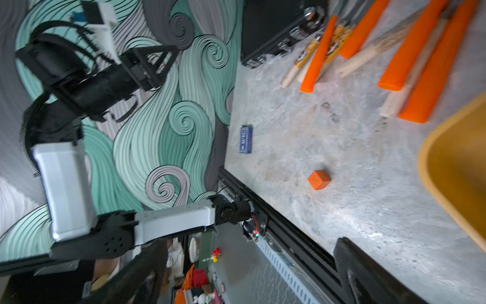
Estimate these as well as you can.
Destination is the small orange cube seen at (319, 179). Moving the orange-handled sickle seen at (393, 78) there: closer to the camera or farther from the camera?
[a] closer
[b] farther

b

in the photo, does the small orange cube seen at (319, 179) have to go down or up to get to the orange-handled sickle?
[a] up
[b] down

a

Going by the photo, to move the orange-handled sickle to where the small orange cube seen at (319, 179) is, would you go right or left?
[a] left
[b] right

a

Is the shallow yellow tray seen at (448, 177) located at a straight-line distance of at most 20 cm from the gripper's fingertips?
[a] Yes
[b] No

b

